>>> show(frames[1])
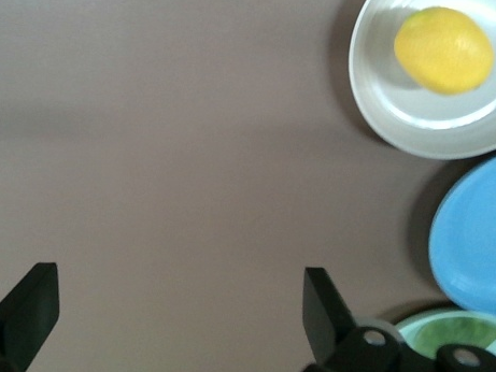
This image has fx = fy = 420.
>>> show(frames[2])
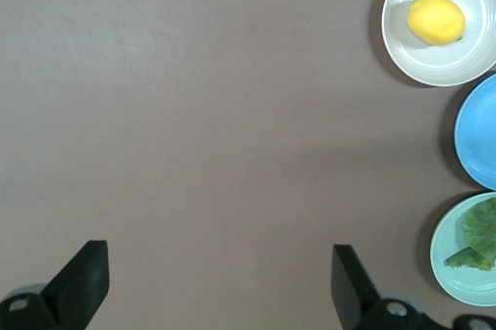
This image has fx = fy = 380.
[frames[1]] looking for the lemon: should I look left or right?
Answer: Right
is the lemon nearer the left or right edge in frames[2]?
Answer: Right
